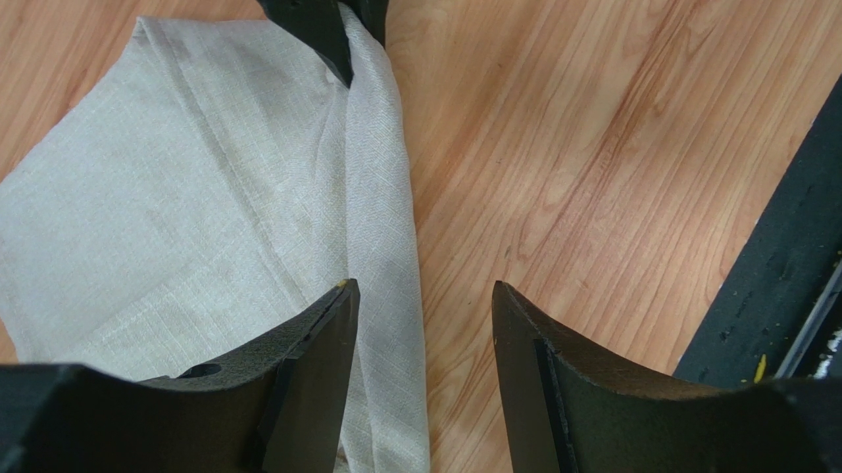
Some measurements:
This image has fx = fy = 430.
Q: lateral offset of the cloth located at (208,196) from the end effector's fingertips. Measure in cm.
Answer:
12.0 cm left.
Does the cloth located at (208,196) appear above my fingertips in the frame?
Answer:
Yes.
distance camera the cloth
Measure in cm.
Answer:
23.4 cm.
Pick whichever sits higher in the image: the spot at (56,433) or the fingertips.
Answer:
The fingertips.
